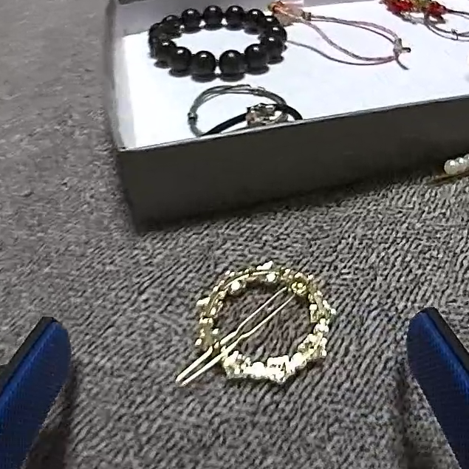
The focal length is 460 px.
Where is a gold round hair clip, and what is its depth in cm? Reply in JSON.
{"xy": [295, 286], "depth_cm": 14.2}
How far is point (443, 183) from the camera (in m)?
0.174
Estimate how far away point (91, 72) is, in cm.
26.5
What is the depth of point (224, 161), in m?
0.152
